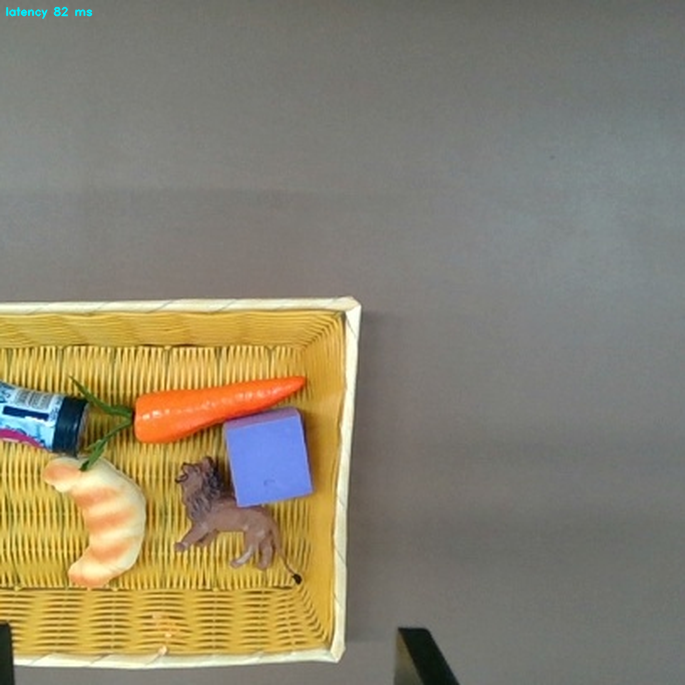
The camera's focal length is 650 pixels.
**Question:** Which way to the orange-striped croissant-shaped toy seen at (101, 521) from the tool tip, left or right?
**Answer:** Left

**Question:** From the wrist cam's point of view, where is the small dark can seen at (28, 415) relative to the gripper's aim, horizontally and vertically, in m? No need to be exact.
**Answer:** Left by 0.16 metres and up by 0.01 metres

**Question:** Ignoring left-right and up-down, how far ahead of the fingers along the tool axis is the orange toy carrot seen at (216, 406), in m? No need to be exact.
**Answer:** 0.36 metres

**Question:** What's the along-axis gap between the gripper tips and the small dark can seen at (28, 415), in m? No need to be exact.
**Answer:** 0.34 metres

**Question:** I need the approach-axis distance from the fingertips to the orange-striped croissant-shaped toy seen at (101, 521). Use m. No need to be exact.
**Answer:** 0.36 metres

